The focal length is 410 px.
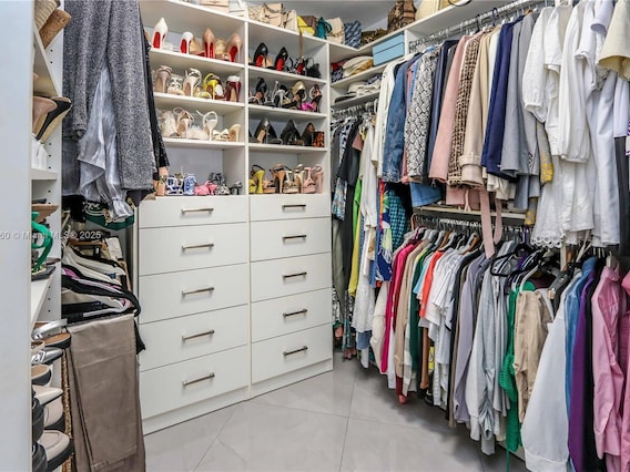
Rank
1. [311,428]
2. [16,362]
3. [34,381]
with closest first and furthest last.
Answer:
[16,362], [34,381], [311,428]

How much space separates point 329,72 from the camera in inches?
104

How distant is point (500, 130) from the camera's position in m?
1.44

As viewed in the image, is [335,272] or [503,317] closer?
[503,317]

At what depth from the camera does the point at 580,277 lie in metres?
1.36

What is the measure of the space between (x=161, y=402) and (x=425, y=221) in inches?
63.7

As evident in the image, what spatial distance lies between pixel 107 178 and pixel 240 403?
4.65 feet

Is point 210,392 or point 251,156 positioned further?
point 251,156

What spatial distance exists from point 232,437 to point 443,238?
1347mm

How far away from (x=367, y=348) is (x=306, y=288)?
49 cm

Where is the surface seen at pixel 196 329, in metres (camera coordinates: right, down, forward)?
(-0.58, 0.46, 2.02)

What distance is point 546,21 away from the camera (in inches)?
54.1

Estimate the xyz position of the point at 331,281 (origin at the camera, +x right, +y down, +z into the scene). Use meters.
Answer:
(0.10, 0.28, 2.53)

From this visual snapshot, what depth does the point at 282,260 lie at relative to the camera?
232 centimetres

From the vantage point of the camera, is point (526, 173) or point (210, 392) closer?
point (526, 173)

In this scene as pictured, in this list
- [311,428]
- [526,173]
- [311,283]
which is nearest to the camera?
[526,173]

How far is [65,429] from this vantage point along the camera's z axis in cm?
104

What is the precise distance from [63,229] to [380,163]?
1385 millimetres

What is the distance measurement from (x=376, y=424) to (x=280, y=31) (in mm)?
2141

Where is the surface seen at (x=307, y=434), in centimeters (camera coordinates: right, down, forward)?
(-3, 90, 187)

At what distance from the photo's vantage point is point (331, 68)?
284 cm

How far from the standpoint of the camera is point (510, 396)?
1.49 metres

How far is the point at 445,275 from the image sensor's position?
175cm
